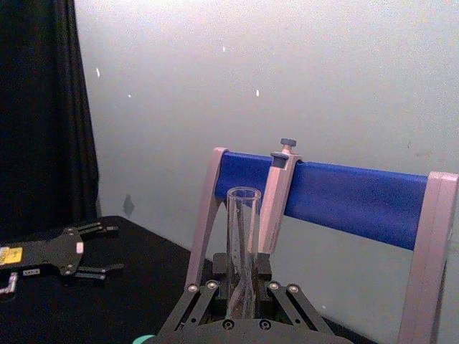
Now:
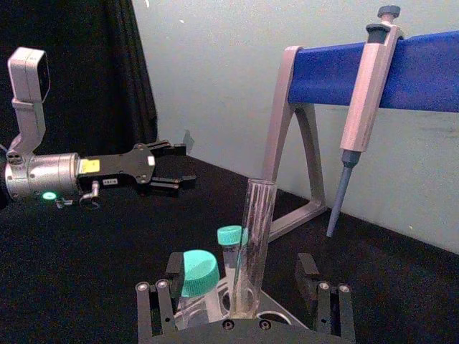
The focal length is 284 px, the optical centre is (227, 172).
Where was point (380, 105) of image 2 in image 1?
[284, 213]
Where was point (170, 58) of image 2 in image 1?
[116, 125]
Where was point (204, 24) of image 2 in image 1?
[149, 102]
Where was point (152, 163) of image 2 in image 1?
[80, 251]
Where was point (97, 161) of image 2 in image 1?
[20, 250]
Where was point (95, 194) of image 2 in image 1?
[12, 288]
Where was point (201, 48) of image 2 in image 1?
[146, 122]
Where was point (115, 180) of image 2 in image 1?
[37, 271]
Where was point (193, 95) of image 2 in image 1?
[136, 163]
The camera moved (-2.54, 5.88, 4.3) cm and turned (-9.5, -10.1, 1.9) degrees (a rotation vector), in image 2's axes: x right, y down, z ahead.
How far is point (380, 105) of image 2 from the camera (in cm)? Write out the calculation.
Same point in image 1: (284, 213)
Lens distortion: small
Corrected for the turn = (284, 213) rotated by (9.5, 10.1, -1.9) degrees = (338, 164)
Parallax in y = 164 - 105 = 59 px
Pixels from centre = 164 - 172 = -8 px
Depth = (focal length * move down - pixels from centre * move ahead) / parallax = (284 * 5.88 - (-8) * 4.3) / 59 = (1669.92 - (-34.4)) / 59 = 1704.32 / 59 = 28.9 cm
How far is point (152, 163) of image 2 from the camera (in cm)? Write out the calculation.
Same point in image 1: (80, 251)
Lens distortion: small
Corrected for the turn = (80, 251) rotated by (9.5, 10.1, -1.9) degrees = (144, 202)
Parallax in y = 202 - 163 = 39 px
Pixels from centre = 202 - 172 = 30 px
Depth = (focal length * move down - pixels from centre * move ahead) / parallax = (284 * 5.88 - 30 * 4.3) / 39 = (1669.92 - 129) / 39 = 1540.92 / 39 = 39.5 cm
